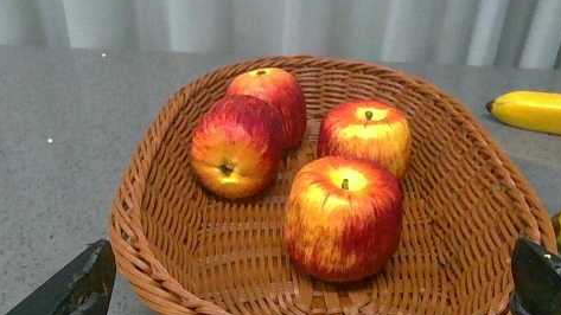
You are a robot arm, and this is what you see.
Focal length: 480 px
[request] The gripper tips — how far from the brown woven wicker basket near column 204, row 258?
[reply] About 8.1 in.
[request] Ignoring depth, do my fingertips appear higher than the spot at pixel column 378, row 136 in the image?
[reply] No.
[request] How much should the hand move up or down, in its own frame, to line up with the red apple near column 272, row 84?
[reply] Down by 3.0 in.
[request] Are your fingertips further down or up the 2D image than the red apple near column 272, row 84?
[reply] Down.
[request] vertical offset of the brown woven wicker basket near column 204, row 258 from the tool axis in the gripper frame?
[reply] Down by 5.5 in.
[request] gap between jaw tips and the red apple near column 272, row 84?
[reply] About 11.2 in.
